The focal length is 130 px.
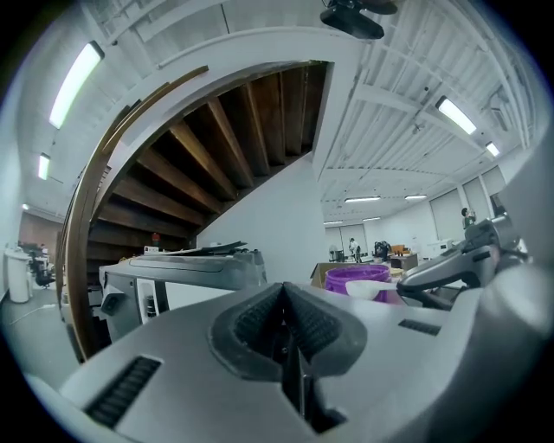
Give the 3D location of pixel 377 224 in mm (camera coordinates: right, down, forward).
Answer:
(3760, 172, 4377)

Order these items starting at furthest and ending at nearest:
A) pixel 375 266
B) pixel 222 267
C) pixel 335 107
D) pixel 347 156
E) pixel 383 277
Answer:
pixel 347 156
pixel 335 107
pixel 222 267
pixel 375 266
pixel 383 277

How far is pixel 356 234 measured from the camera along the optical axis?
4662mm

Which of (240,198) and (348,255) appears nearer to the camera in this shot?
(240,198)

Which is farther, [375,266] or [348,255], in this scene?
[348,255]

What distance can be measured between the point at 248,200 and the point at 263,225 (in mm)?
388

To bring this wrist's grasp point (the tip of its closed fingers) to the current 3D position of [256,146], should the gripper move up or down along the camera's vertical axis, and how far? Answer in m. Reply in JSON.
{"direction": "up", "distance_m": 0.781}

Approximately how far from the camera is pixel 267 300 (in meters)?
0.084

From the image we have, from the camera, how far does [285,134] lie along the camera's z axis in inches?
54.64

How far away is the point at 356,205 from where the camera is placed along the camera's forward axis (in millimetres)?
3864

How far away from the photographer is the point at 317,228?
1712mm

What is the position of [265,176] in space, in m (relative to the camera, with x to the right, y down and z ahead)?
(-0.206, -0.586, 1.714)

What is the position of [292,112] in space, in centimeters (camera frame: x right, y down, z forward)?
(11.7, -108.8, 109.1)

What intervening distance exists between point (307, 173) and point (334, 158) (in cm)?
81.3

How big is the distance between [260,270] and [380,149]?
8.831 feet

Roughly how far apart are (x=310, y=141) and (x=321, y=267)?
5.481ft

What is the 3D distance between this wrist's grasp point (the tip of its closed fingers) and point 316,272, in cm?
107.0

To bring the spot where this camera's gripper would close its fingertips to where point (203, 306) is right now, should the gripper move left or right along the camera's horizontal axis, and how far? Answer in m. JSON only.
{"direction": "left", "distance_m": 0.052}

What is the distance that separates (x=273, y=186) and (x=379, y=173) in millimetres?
2563

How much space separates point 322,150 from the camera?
165.0cm

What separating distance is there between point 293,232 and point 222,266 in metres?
1.343

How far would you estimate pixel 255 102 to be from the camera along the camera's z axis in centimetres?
81.8

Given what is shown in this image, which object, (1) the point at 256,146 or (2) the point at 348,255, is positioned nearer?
(1) the point at 256,146

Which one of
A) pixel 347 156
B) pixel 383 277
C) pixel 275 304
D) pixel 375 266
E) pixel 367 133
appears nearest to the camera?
pixel 275 304

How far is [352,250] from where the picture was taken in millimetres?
4559

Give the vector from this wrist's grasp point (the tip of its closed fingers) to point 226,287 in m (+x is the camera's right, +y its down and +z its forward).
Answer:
(-0.162, 0.139, 0.221)

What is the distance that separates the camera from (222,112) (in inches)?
28.36
